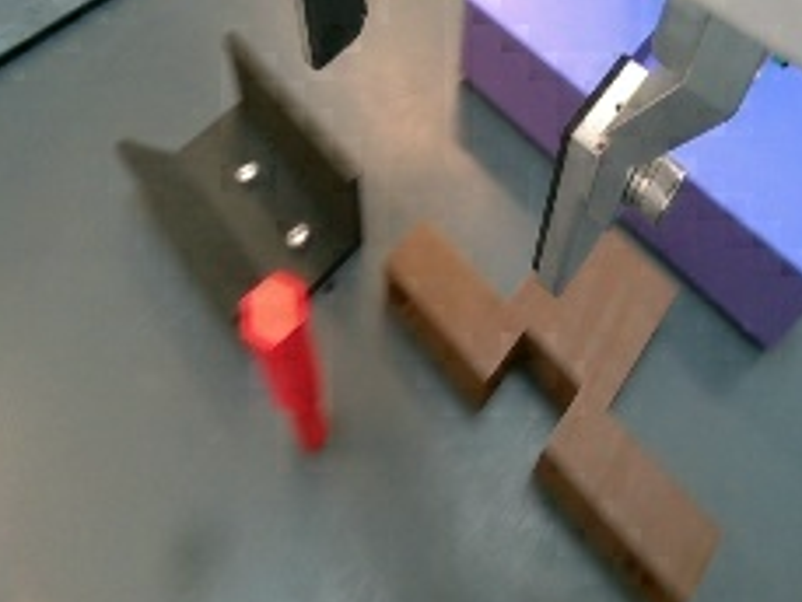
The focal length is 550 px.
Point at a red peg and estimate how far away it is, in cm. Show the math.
Position in the image: (274, 316)
Endpoints: (259, 367), (315, 359)
Apparent size = √((315 − 259)² + (367 − 359)²) = 57 px
Actual size ≈ 2.2 cm
Depth = focal length × actual size / apparent size = 550 × 2.2 / 57 = 21.2 cm
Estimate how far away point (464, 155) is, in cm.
35.9
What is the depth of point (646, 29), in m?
0.33
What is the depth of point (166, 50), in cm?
40.0
